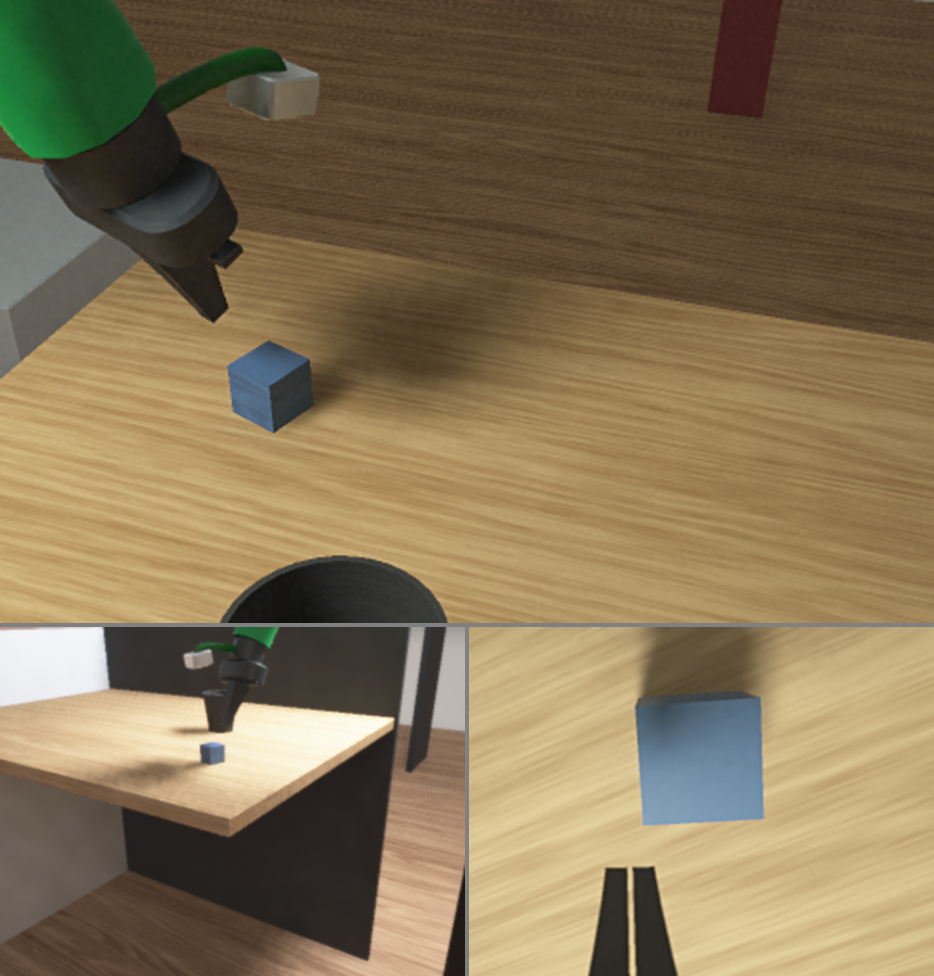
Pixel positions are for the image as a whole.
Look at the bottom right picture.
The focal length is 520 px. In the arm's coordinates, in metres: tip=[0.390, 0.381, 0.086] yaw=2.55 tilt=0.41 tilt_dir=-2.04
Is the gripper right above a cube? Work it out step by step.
Cube: at (700, 758)
Going straight down, the gripper lands at: (639, 799)
Offset right in the picture: about 0.019 m
Offset up in the picture: about 0.021 m
Picture right, in the arm's axes = (cos(yaw), sin(yaw)) = (cos(2.55), sin(2.55)) = (-0.830, 0.558)
Picture up, in the arm's axes = (-sin(yaw), cos(yaw)) = (-0.558, -0.830)
Move = offset right * picture right + offset up * picture up = 0.019 * (-0.830, 0.558) + 0.021 * (-0.558, -0.830) = (-0.027, -0.007) m
Goal = tip + move = (0.390, 0.381) + (-0.027, -0.007) = (0.363, 0.374) m
Length of the move = sqrt((-0.027)^2 + (-0.007)^2) = 0.028 m
Lined up (within 0.02 m)? 0.028 >= 0.02, so no
